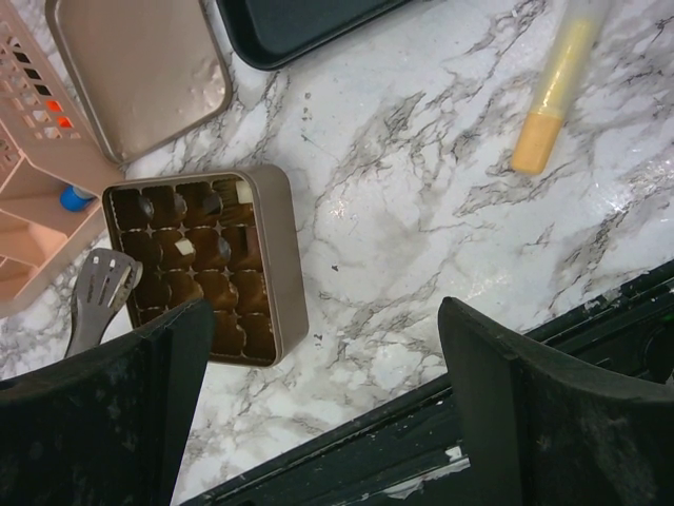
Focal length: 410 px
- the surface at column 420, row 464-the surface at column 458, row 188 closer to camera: The surface at column 458, row 188
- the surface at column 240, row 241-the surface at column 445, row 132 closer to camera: The surface at column 445, row 132
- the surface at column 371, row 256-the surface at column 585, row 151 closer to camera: The surface at column 585, row 151
